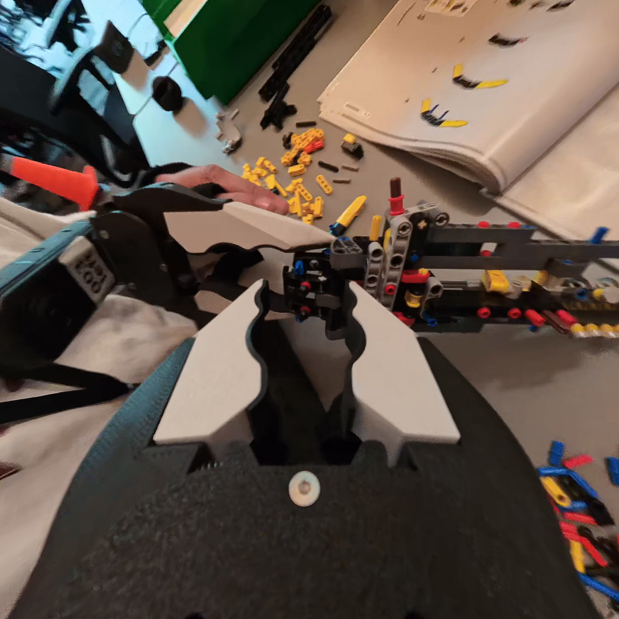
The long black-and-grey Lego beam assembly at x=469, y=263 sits 14.1 centimetres from the camera.
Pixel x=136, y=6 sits 70.0 centimetres from the camera.
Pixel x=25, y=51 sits 291.7 centimetres from the camera.
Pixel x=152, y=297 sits 19.5 centimetres from the camera.
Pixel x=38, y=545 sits 17.0 centimetres from the camera.
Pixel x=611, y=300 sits 14.2 centimetres from the camera.
